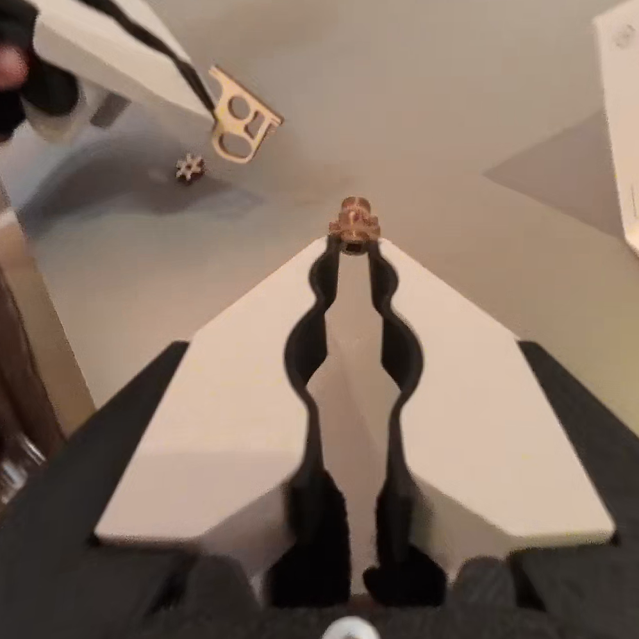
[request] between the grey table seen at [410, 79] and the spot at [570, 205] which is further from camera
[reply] the grey table seen at [410, 79]
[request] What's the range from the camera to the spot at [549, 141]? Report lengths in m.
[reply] 0.227 meters
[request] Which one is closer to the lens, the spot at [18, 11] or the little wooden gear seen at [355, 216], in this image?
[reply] the little wooden gear seen at [355, 216]
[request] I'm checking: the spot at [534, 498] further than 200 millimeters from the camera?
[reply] no
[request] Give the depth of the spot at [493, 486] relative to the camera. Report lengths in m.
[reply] 0.069 meters
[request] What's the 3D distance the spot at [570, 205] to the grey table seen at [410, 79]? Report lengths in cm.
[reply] 10.8 centimeters
